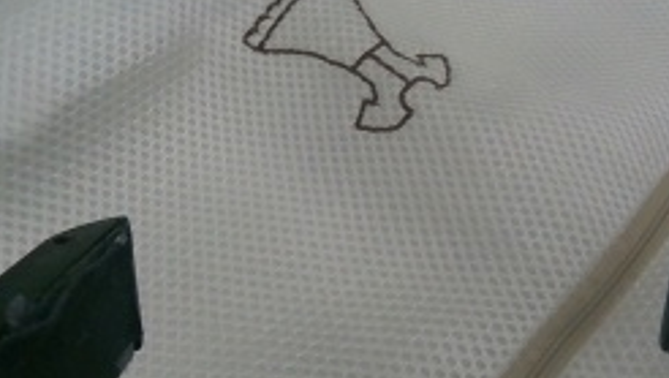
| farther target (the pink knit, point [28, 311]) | pink knit not visible |
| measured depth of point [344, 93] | 214 mm |
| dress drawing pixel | [346, 53] |
